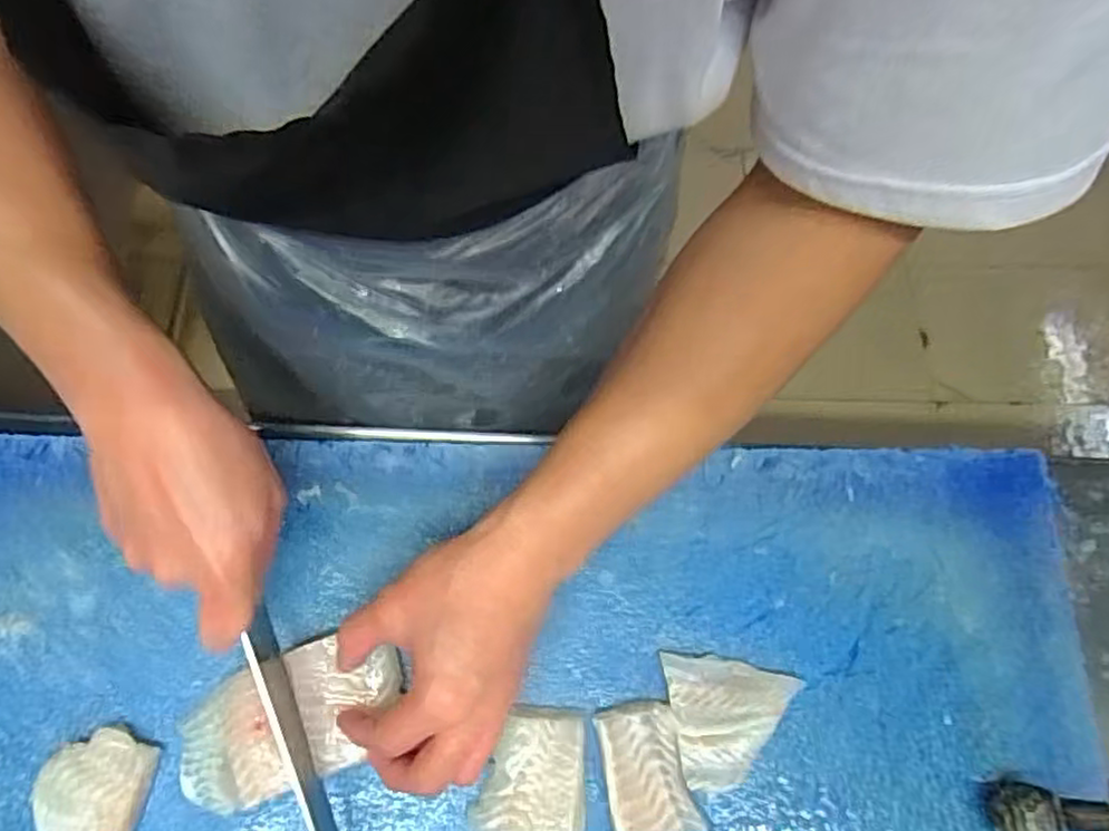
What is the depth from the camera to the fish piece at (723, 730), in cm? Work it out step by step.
Edges: (665, 683), (804, 683)
Real size parallel to the image plane: about 7.8 cm
Size in pixels = 804 - 665 = 139 px
Focal length: about 750 px
Depth = focal length * real size / size in pixels = 750 * 7.8 / 139 = 42.1 cm
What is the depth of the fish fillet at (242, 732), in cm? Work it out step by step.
Edges: (178, 768), (403, 672)
Real size parallel to the image plane: about 13.6 cm
Size in pixels = sqrt((403 - 178)^2 + (768 - 672)^2) = 245 px
Depth = focal length * real size / size in pixels = 750 * 13.6 / 245 = 41.6 cm
